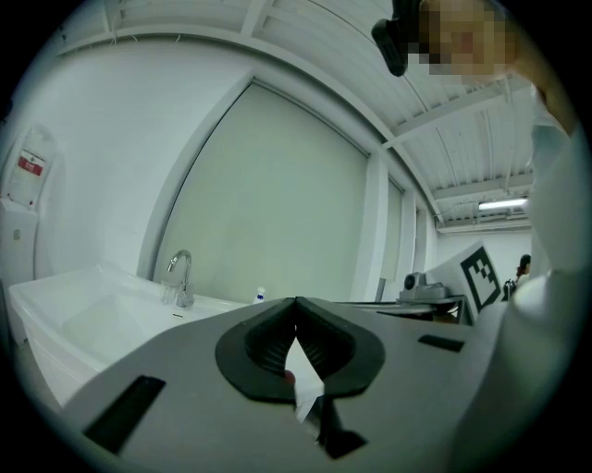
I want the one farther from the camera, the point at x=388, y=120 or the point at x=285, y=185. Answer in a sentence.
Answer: Ranking the point at x=388, y=120 and the point at x=285, y=185 by depth, the farther comes out as the point at x=388, y=120.
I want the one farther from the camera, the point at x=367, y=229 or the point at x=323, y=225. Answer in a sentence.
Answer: Ranking the point at x=367, y=229 and the point at x=323, y=225 by depth, the farther comes out as the point at x=367, y=229.
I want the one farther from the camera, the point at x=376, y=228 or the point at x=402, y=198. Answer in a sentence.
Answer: Ranking the point at x=376, y=228 and the point at x=402, y=198 by depth, the farther comes out as the point at x=402, y=198.
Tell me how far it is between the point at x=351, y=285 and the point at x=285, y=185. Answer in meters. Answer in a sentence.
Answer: In the real scene, the point at x=351, y=285 and the point at x=285, y=185 are separated by 1.10 m, point to point.
